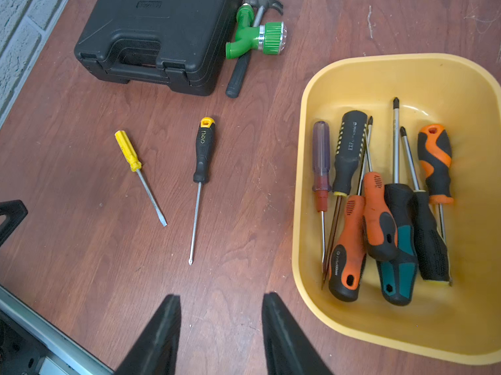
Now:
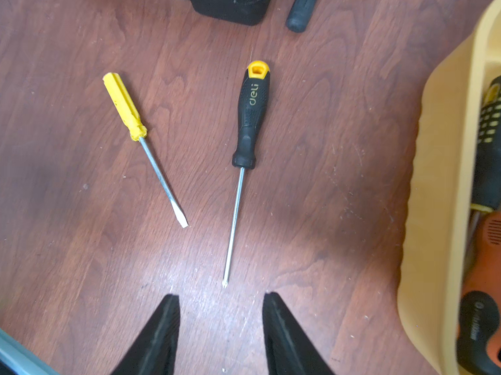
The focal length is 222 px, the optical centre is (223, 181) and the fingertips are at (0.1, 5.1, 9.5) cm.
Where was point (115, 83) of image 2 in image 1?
[122, 136]
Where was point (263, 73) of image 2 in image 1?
[209, 124]
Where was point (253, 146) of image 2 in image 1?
[206, 168]
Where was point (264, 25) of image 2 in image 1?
[213, 95]
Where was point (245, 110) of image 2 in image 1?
[199, 146]
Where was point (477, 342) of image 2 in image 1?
[337, 276]
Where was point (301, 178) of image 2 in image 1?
[238, 187]
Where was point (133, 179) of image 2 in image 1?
[132, 197]
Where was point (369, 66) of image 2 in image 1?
[276, 115]
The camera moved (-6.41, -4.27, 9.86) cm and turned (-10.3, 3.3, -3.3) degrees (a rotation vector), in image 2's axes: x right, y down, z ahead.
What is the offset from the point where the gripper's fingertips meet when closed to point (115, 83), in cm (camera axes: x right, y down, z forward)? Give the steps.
Same point in image 1: (122, 136)
Lens distortion: small
Corrected for the turn = (122, 136) rotated by (10.3, -3.3, 3.3) degrees = (104, 84)
Disparity in x = 104 - 115 = -11 px
Pixels from centre = 104 - 223 = -119 px
Depth = (focal length × move right - pixels from centre × move ahead) / disparity = (222 × (-6.41) - (-119) × 9.86) / (-11) = (-1423.02 - (-1173.34)) / (-11) = -249.68 / (-11) = 22.7 cm
Right of the camera ≈ -11.0 cm
Down from the camera ≈ -9.4 cm
From the fingertips = (right, down, depth) - fingertips = (-11.0, -9.4, 22.7) - (0.1, 5.1, 9.5) = (-11.1, -14.5, 13.2) cm
Would the fingertips close on that exact spot? no
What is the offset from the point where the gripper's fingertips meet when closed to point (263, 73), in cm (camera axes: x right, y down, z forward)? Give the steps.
Same point in image 1: (209, 124)
Lens distortion: small
Corrected for the turn = (209, 124) rotated by (10.3, -3.3, 3.3) degrees = (199, 77)
Disparity in x = 199 - 263 = -64 px
Pixels from centre = 199 - 223 = -24 px
Depth = (focal length × move right - pixels from centre × move ahead) / disparity = (222 × (-6.41) - (-24) × 9.86) / (-64) = (-1423.02 - (-236.64)) / (-64) = -1186.38 / (-64) = 18.5 cm
Right of the camera ≈ 3.4 cm
Down from the camera ≈ -8.4 cm
From the fingertips = (right, down, depth) - fingertips = (3.4, -8.4, 18.5) - (0.1, 5.1, 9.5) = (3.3, -13.5, 9.0) cm
Would the fingertips close on that exact spot? no
